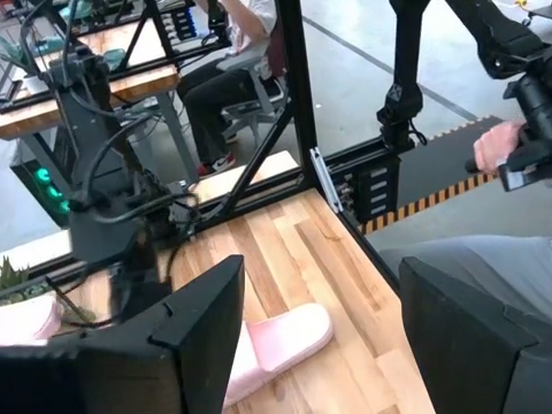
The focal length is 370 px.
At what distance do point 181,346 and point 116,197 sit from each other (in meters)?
0.360

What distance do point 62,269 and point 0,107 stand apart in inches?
47.70

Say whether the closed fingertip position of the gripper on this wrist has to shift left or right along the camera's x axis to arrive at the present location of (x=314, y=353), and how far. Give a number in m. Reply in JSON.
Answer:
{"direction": "right", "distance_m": 0.048}

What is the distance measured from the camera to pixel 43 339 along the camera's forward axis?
0.508 metres

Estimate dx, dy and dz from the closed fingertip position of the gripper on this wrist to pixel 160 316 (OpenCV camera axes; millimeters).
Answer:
(-37, 1, -38)

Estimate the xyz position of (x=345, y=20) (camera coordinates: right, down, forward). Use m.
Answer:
(0.851, -2.280, 4.513)

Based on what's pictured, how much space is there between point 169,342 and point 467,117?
3.006 m

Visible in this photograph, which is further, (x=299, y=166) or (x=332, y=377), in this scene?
(x=299, y=166)

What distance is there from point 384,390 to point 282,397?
0.508 ft

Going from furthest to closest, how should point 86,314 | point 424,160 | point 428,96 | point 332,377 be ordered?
1. point 428,96
2. point 424,160
3. point 86,314
4. point 332,377

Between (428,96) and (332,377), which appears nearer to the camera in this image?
(332,377)

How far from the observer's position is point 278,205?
0.893 meters

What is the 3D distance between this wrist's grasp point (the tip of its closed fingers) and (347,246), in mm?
668

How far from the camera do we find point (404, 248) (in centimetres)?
91.1

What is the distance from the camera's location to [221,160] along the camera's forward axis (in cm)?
240.4

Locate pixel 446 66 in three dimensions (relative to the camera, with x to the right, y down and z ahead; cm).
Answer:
(151.7, -125.2, 323.7)

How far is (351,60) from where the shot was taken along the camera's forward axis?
363.2 centimetres

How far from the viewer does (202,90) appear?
2.185 meters

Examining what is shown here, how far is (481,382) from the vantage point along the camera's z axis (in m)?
0.065

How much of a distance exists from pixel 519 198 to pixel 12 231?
9.839ft

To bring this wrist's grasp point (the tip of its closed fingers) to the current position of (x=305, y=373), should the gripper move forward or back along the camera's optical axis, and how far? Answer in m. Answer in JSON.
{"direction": "forward", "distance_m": 0.478}

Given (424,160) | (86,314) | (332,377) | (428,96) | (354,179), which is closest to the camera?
(332,377)

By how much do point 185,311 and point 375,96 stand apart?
3.213 m

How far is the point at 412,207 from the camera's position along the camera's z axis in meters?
2.047

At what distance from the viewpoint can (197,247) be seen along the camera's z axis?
0.836m

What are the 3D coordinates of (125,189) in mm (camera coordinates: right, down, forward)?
(-156, -19, 395)

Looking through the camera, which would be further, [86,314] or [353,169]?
[353,169]
